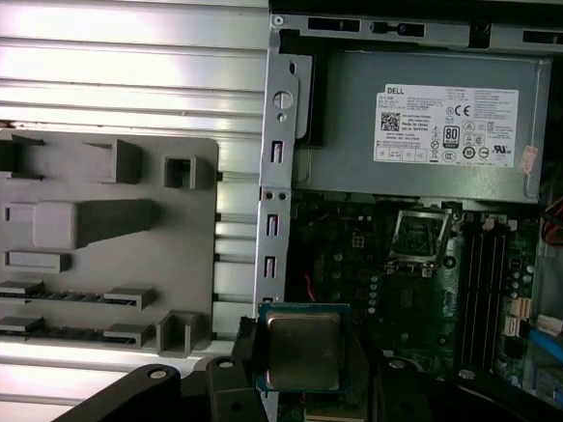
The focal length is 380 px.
Please determine how far apart the case wall seen at (276, 170) and the power supply seen at (421, 132) are. -> 0.083 m
Please determine how far apart the surface at (520, 147) and the empty socket seen at (421, 239) are. -> 0.156 m
Please determine how far apart the surface at (450, 9) and the surface at (63, 290) are. -> 0.398 m
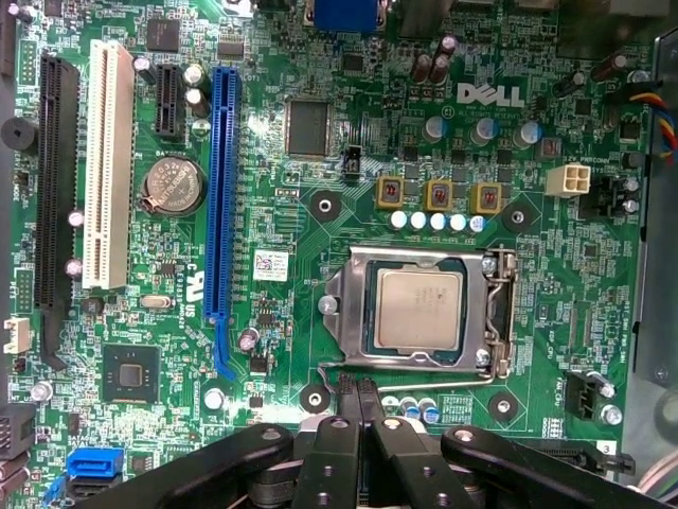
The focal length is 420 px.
Please determine how far apart the green board seen at (274, 317) and the surface at (570, 358) are. -> 0.119 m
Please determine how far apart the surface at (327, 452) and the surface at (413, 124) are. -> 0.121 m
Please determine how far apart the surface at (402, 240) and the surface at (436, 296) are. -> 0.025 m
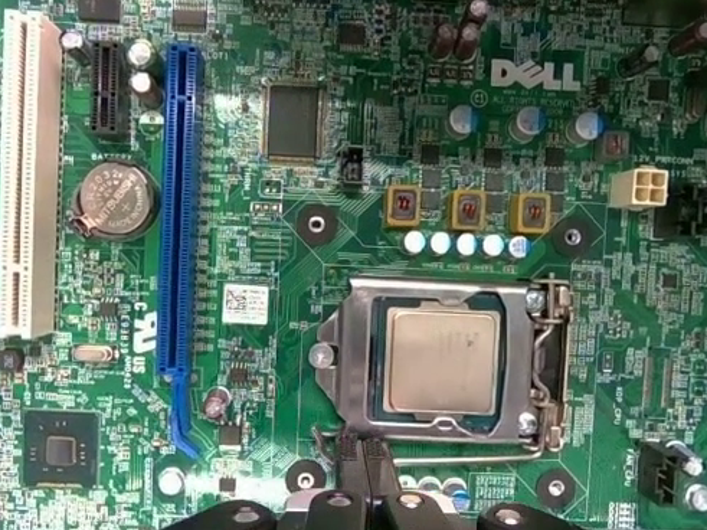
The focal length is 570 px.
Please determine how far apart the cpu seen at (439, 362) and the surface at (500, 267) are. -> 0.033 m
Please determine how far apart the surface at (62, 10) and the green motherboard seen at (311, 141) are. -> 0.081 m
Please determine how far apart the surface at (365, 42) and the coin battery seen at (111, 200) are. -> 0.085 m
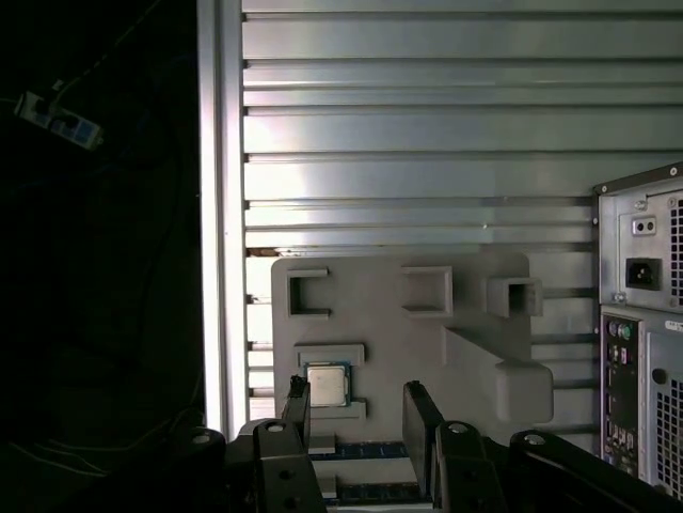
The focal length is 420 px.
Please determine how far apart the surface at (50, 450) and the cpu seen at (327, 385) are. -> 1.270 m
Please determine how far apart the grey holder plate seen at (470, 273) and the ribbed metal table seen at (416, 128) are. -> 0.130 m
Please determine how far apart the surface at (164, 379) and the surface at (546, 80) are. -> 1.182 m
